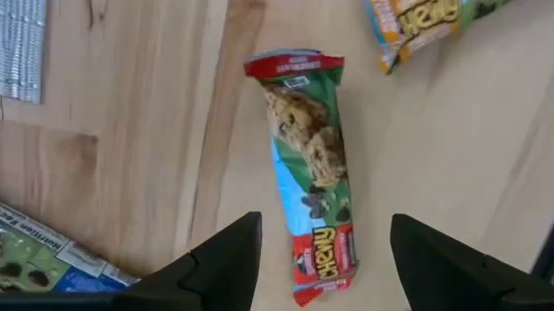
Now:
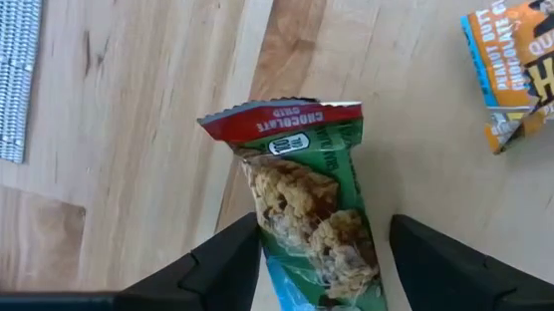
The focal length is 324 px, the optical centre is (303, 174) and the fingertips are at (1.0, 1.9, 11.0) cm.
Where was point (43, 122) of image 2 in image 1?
[56, 68]
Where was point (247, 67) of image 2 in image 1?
[218, 20]
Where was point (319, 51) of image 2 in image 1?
[269, 8]
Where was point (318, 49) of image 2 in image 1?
[268, 6]
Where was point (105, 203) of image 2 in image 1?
[114, 133]
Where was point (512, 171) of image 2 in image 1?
[398, 88]
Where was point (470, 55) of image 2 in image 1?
[367, 11]
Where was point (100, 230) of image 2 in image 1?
[111, 155]
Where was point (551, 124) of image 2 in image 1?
[415, 54]
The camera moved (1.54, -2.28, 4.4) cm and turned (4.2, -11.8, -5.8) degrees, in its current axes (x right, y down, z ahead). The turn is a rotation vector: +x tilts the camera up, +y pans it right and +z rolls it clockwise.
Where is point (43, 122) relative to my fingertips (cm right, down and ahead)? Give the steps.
Match in image 1: (56, 68)
Lens distortion: small
With the camera's turn undone = (56, 68) rotated by (-4.2, 11.8, 5.8) degrees = (161, 86)
Shift in x = 161 − 43 = 118 px
Pixels from centre = 161 − 303 = -142 px
Depth = (focal length × move right − pixels from centre × move ahead) / shift = (324 × 1.54 − (-142) × 4.4) / 118 = (498.96 − (-624.8)) / 118 = 1123.76 / 118 = 9.5 cm
Right of the camera = (x − centre x) × depth / focal length = (43 − 303) × 9.5 / 324 = -7.6 cm
Down from the camera = (y − centre y) × depth / focal length = (122 − 174) × 9.5 / 324 = -1.5 cm
Offset = (right, down, depth) − fingertips = (-7.6, -1.5, 9.5) − (1.0, 1.9, 11.0) = (-8.6, -3.4, -1.5) cm
Would the fingertips close on that exact spot? no
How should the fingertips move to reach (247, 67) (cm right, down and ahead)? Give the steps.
Match in image 1: (218, 20)
Lens distortion: small
With the camera's turn undone = (218, 20) rotated by (-4.2, 11.8, 5.8) degrees = (302, 48)
Shift in x = 302 − 247 = 55 px
Pixels from centre = 302 − 303 = -1 px
Depth = (focal length × move right − pixels from centre × move ahead) / shift = (324 × 1.54 − (-1) × 4.4) / 55 = (498.96 − (-4.4)) / 55 = 503.36 / 55 = 9.2 cm
Right of the camera = (x − centre x) × depth / focal length = (247 − 303) × 9.2 / 324 = -1.6 cm
Down from the camera = (y − centre y) × depth / focal length = (67 − 174) × 9.2 / 324 = -3.0 cm
Offset = (right, down, depth) − fingertips = (-1.6, -3.0, 9.2) − (1.0, 1.9, 11.0) = (-2.6, -4.9, -1.8) cm
Would the fingertips close on that exact spot? no
